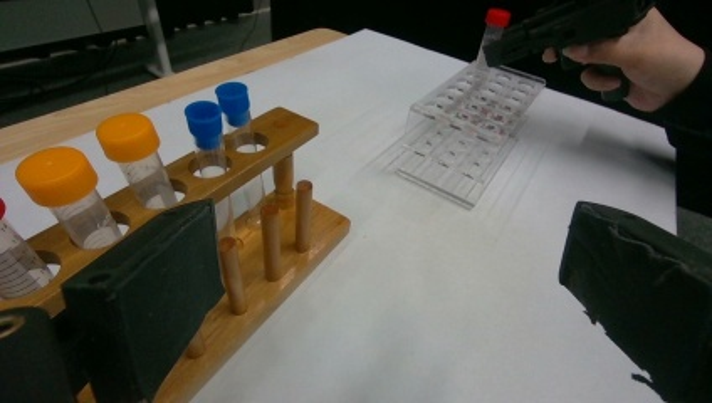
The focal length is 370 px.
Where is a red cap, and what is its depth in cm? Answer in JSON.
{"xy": [497, 17], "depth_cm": 34.8}
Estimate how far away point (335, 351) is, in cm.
21.5
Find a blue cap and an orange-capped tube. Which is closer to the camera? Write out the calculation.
Blue cap: pixel (204, 115), depth ≈ 16.9 cm
Orange-capped tube: pixel (56, 173), depth ≈ 12.4 cm
Compare the depths: 12.4 < 16.9
Answer: orange-capped tube
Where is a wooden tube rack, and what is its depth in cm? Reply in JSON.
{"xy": [282, 130], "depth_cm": 23.1}
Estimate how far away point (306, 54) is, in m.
0.546
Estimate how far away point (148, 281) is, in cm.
6.3
